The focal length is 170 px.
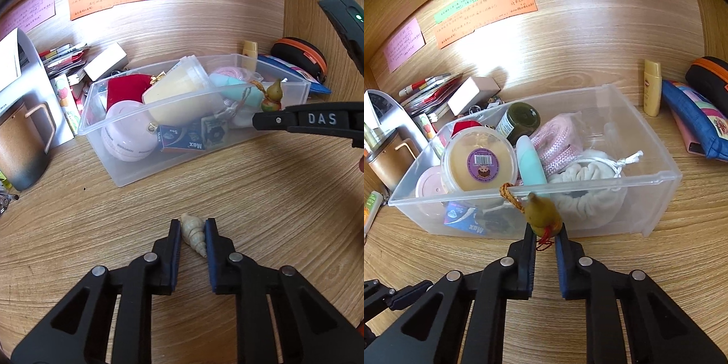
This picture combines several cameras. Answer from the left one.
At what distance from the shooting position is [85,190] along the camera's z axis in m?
0.169

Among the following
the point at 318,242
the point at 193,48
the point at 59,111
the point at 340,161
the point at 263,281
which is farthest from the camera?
the point at 193,48

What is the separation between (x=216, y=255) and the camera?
0.078m

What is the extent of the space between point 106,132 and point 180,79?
0.266ft

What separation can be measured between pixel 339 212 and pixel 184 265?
161 millimetres

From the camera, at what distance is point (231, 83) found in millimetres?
165

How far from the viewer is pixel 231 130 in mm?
170

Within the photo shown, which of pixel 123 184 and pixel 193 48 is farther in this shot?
pixel 193 48

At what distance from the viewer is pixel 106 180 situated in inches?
6.89

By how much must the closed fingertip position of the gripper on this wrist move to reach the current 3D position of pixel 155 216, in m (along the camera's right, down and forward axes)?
(-0.032, -0.005, 0.012)

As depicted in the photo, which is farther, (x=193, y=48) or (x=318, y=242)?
(x=193, y=48)

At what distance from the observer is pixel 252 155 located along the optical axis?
17.9cm

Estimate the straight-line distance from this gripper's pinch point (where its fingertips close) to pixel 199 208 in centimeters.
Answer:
1.9

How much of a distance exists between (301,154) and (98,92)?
0.990 ft

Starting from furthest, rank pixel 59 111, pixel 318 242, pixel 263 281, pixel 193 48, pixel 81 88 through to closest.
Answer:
1. pixel 193 48
2. pixel 81 88
3. pixel 59 111
4. pixel 318 242
5. pixel 263 281

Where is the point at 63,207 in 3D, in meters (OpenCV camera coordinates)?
(-0.132, 0.028, 0.157)

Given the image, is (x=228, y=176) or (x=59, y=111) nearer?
(x=228, y=176)

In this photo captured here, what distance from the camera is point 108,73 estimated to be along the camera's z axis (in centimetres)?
23.7

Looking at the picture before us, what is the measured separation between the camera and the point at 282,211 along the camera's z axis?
131 mm

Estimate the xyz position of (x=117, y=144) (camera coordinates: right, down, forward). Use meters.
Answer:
(-0.052, -0.030, 0.129)

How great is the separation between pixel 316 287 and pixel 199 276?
0.313 ft

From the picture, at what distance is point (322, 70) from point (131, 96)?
40.0cm

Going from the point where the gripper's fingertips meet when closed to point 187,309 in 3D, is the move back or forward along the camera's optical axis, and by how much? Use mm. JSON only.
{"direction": "back", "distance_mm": 37}

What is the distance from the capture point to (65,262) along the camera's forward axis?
0.386 feet

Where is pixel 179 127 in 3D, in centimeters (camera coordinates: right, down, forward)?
(-0.3, -4.6, 14.2)

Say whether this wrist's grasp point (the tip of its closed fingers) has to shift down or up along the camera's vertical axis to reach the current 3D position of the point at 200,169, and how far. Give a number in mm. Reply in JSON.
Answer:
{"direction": "up", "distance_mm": 47}

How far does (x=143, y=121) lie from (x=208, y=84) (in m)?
0.063
